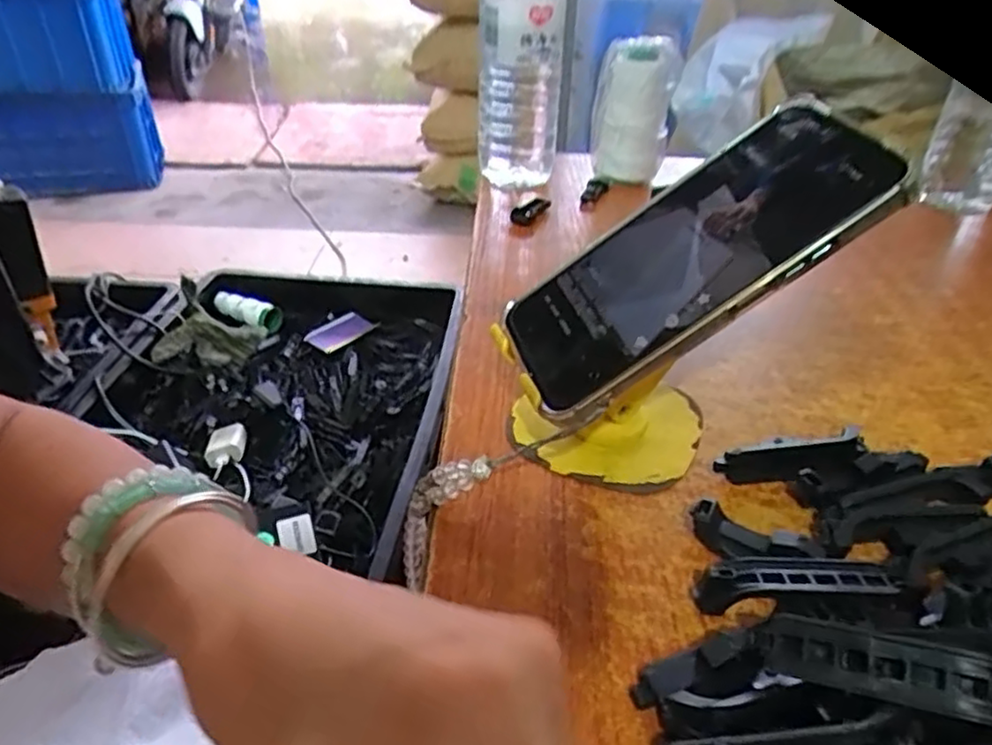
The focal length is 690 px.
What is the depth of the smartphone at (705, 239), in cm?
29.1
